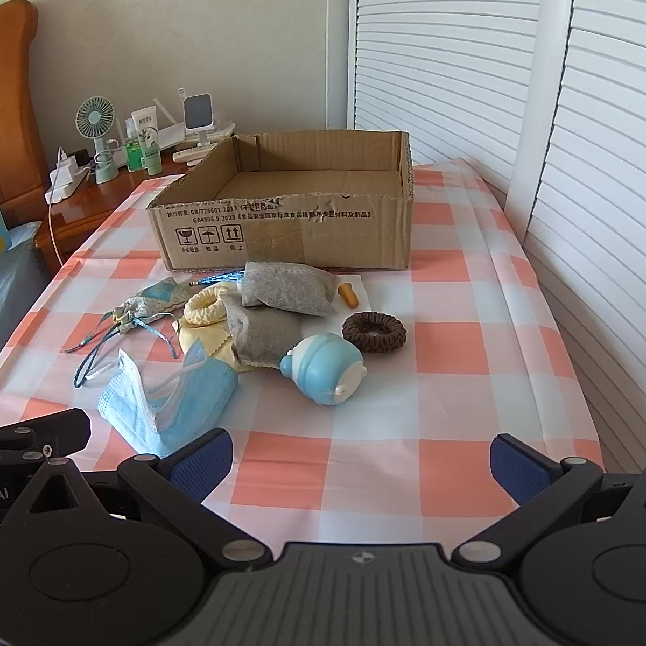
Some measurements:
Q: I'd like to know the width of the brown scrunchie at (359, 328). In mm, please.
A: It's about 48 millimetres across.
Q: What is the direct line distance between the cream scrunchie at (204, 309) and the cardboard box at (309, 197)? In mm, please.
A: Around 128 millimetres, point to point.
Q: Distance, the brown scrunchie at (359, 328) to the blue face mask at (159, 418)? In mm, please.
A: Around 164 millimetres.
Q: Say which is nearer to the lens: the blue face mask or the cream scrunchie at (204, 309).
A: The blue face mask.
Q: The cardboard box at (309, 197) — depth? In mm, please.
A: Close to 322 millimetres.
